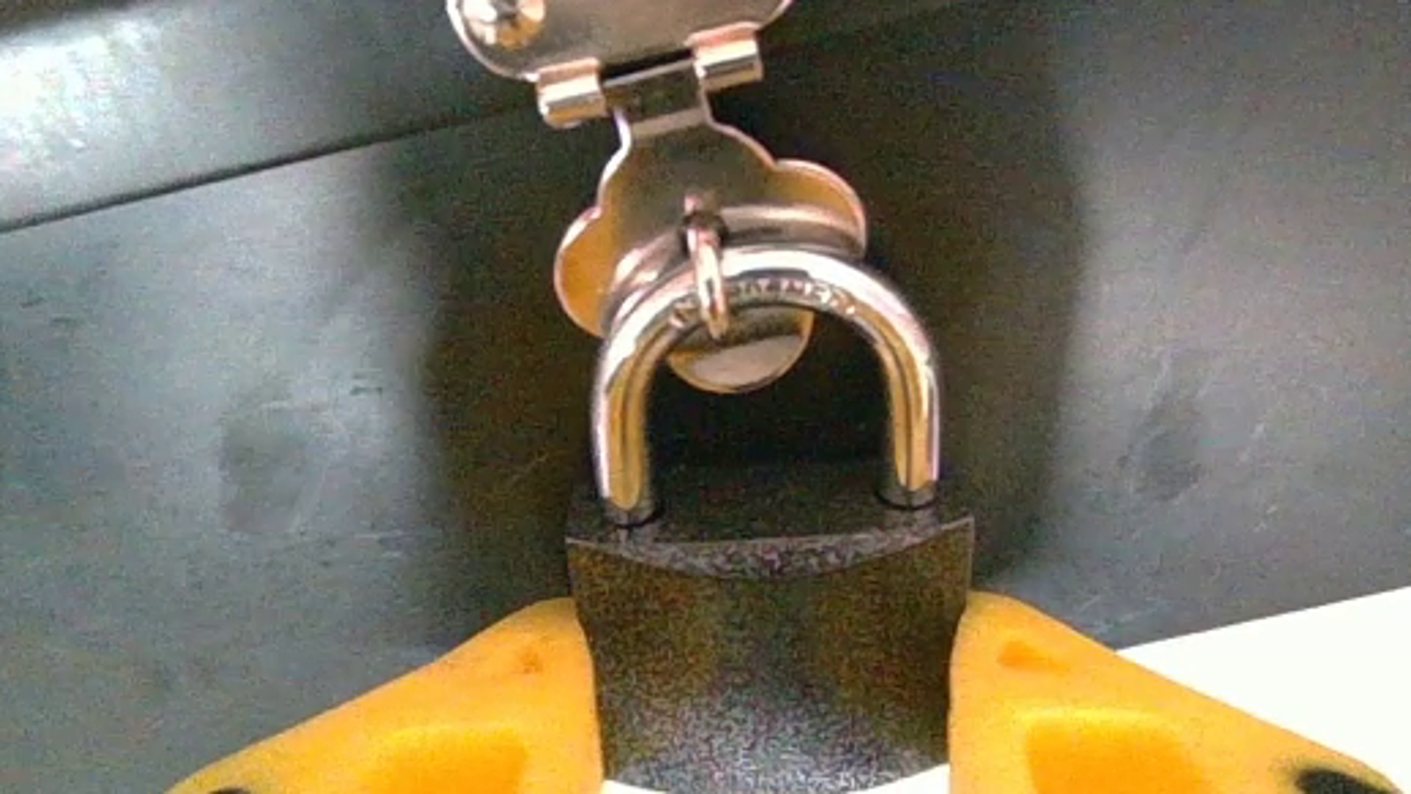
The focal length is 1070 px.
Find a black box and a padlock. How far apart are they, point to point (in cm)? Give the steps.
Black box: pixel (1292, 216), depth ≈ 7.8 cm
Padlock: pixel (762, 653), depth ≈ 7.5 cm
Offset across the image ≈ 5.0 cm
Depth offset = 7.8 - 7.5 = 0.3 cm
Distance = √(offset across the image² + depth offset²) = √(5.0² + 0.3²) = 5.0 cm
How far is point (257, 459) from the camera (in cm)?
8.3
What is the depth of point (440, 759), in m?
0.071
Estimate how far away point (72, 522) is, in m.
0.086
